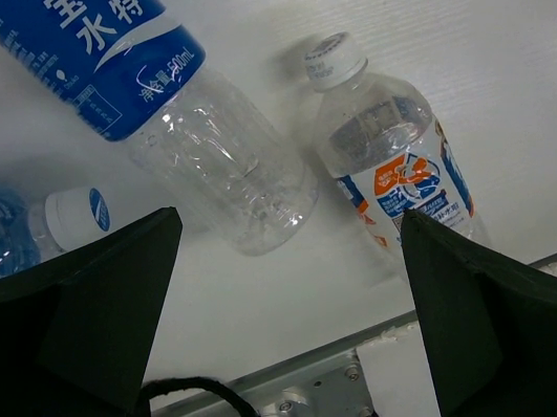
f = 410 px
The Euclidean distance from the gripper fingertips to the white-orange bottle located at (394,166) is 8.7cm.
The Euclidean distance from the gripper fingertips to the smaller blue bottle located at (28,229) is 14.6cm.
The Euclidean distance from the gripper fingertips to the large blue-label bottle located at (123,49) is 9.5cm.
